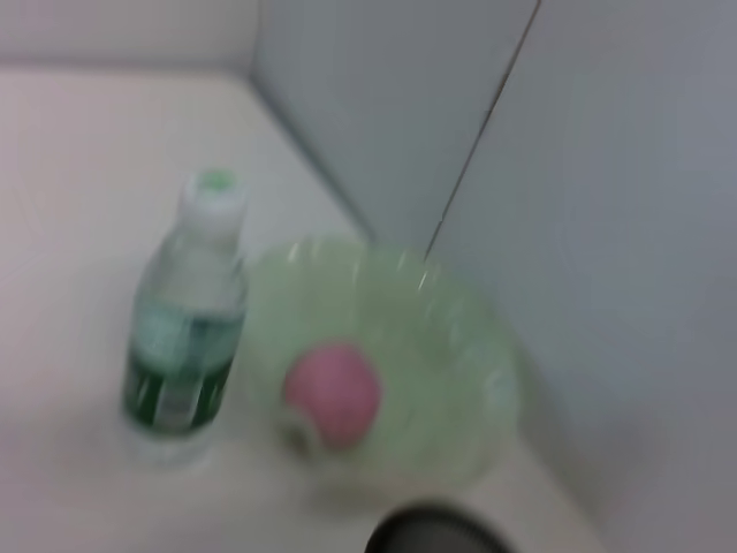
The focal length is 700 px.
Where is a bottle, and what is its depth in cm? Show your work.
Location: (190, 296)
Edge pixels: (133, 309), (242, 325)
Span in the image = √((242 - 133)² + (325 - 309)²) = 110 px
True span ≈ 5.8 cm
Depth = focal length × true span / span in the image = 700 × 5.8 / 110 = 36.9 cm
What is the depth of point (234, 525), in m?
0.407
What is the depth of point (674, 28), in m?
0.389
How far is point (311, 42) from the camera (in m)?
0.740
